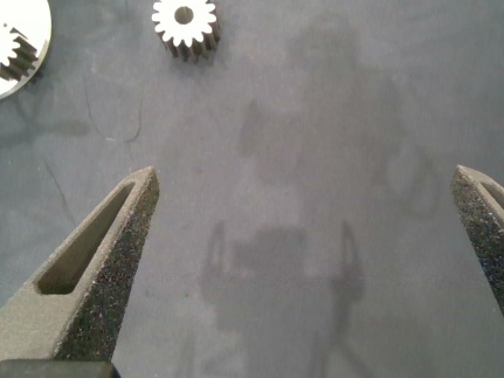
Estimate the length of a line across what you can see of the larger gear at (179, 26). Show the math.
Physical span ≈ 4.8 cm
Edge pixels: (161, 38), (214, 5)
Apparent span = √((214 − 161)² + (38 − 5)²) = 62 px
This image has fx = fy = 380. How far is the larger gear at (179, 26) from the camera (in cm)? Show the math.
Depth = focal length × physical span / apparent span = 380 × 4.8 / 62 = 29.4 cm
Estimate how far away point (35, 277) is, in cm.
8.0
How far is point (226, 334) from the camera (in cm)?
31.3
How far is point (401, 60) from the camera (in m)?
0.327
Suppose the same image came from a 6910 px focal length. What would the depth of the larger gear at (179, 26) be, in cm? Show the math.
Depth = focal length × physical span / apparent span = 6910 × 4.8 / 62 = 535.0 cm
